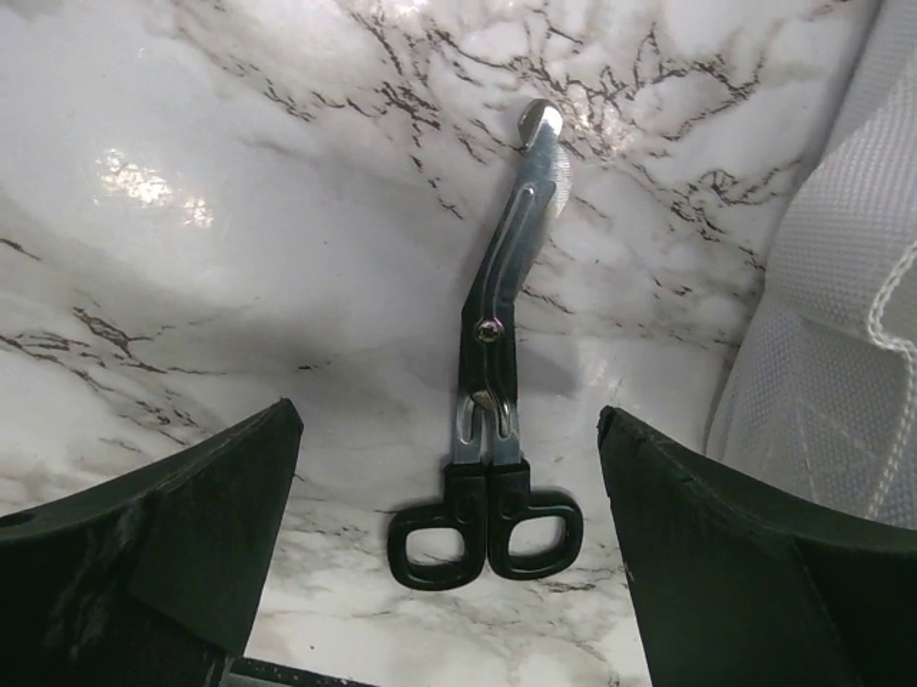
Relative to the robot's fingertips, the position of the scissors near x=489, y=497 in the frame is lower.
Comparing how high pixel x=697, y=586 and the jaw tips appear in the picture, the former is lower.
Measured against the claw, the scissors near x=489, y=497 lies right.
